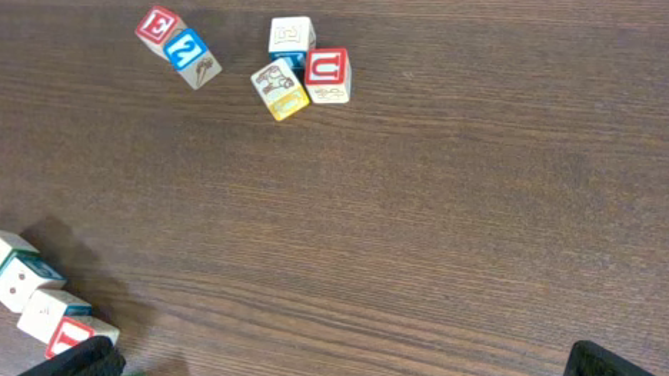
Depth of the spot at pixel [461, 308] from the viewer? Roughly is fine. Tell me briefly.

About 12 inches from the camera.

At what distance from the camera does the spot at pixel [155, 33] appear? Roughly is fine. Tell me briefly.

The depth is 15 inches.

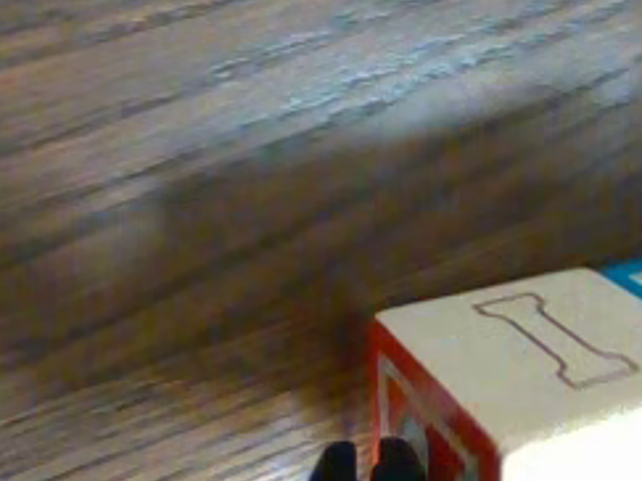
Depth of the spot at pixel [579, 281] from the viewer? Roughly is fine. Tell me briefly.

About 4 inches from the camera.

At what distance from the camera does the spot at pixel [355, 146] appear? Roughly is fine. Tell me briefly.

The depth is 4 inches.

